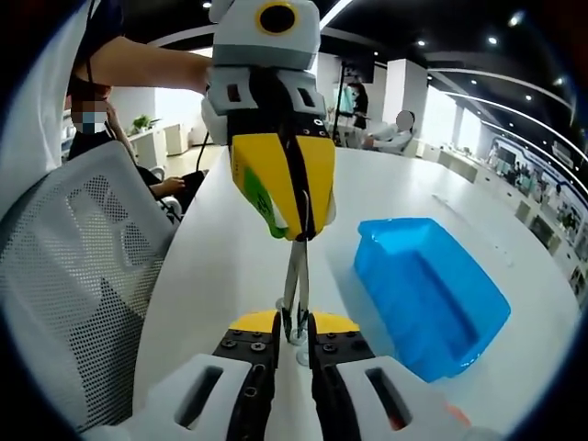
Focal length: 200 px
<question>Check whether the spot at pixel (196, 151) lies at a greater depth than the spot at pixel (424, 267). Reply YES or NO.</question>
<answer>YES</answer>
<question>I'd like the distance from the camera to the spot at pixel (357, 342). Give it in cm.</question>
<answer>7.0 centimeters</answer>
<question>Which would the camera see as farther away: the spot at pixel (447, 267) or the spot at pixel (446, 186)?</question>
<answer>the spot at pixel (446, 186)</answer>
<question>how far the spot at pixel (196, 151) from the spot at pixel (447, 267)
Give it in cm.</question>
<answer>450.2 centimeters</answer>
